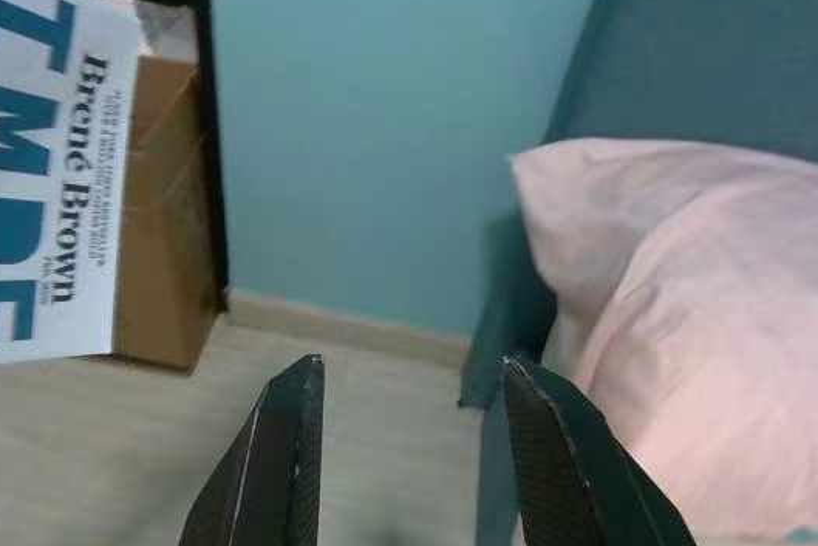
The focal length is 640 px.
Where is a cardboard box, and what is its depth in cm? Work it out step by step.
Position in the image: (166, 294)
Edge pixels: (163, 366), (183, 61)
Apparent size = √((183 − 163)² + (366 − 61)²) = 306 px
Actual size ≈ 42.6 cm
Depth = focal length × actual size / apparent size = 640 × 42.6 / 306 = 89.1 cm
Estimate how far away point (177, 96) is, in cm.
75.0
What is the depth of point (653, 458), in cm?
39.8
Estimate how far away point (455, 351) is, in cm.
101.3
